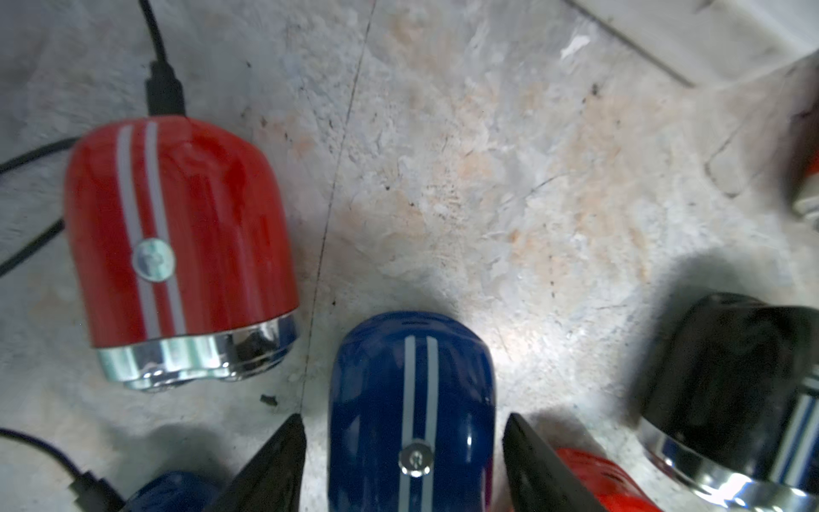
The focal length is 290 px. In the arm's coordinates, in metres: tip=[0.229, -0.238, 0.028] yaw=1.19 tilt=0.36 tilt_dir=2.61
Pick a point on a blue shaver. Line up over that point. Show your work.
Blue shaver: at (411, 398)
Where the gripper would land: (404, 422)
Offset right in the picture ≈ 0.001 m
Offset up in the picture ≈ 0.016 m
Picture right, in the arm's axes = (cos(yaw), sin(yaw)) = (cos(1.19), sin(1.19)) = (0.372, 0.928)
Picture up, in the arm's axes = (-sin(yaw), cos(yaw)) = (-0.928, 0.372)
Move = offset right × picture right + offset up × picture up = 0.001 × (0.372, 0.928) + 0.016 × (-0.928, 0.372) = (-0.014, 0.007) m
New position = tip + move = (0.229, -0.238) + (-0.014, 0.007) = (0.215, -0.231) m
Length of the move = √((-0.014)² + 0.007²) = 0.016 m
Lined up before moving (within 0.02 m)? 0.016 < 0.02, so yes
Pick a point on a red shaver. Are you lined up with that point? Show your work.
Red shaver: at (178, 248)
Where the gripper would land: (404, 422)
Offset right in the picture ≈ -0.059 m
Offset up in the picture ≈ 0.056 m
Picture right, in the arm's axes = (cos(yaw), sin(yaw)) = (cos(1.19), sin(1.19)) = (0.372, 0.928)
Picture up, in the arm's axes = (-sin(yaw), cos(yaw)) = (-0.928, 0.372)
Move = offset right × picture right + offset up × picture up = -0.059 × (0.372, 0.928) + 0.056 × (-0.928, 0.372) = (-0.074, -0.034) m
New position = tip + move = (0.229, -0.238) + (-0.074, -0.034) = (0.155, -0.272) m
Length of the move = √((-0.074)² + (-0.034)²) = 0.081 m
Lined up (within 0.02 m)? 0.081 ≥ 0.02, so no
